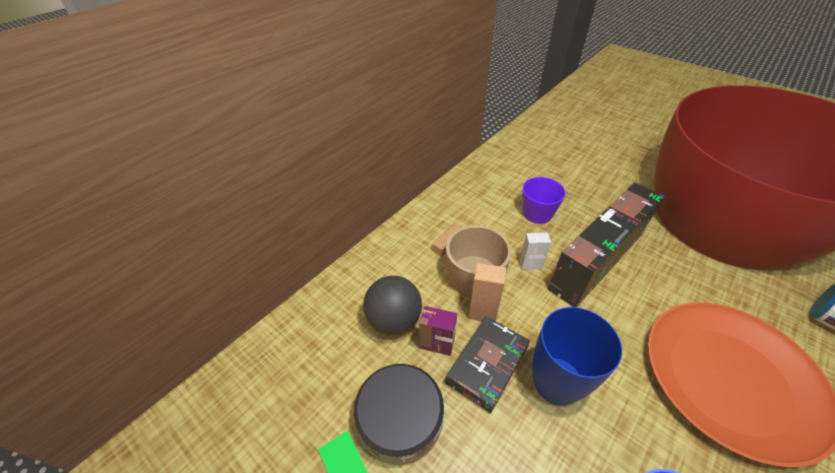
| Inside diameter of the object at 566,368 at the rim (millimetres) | 66 |
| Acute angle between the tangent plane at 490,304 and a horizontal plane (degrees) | 90 |
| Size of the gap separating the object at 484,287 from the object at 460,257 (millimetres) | 5 |
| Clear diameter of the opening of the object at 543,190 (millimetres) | 56 |
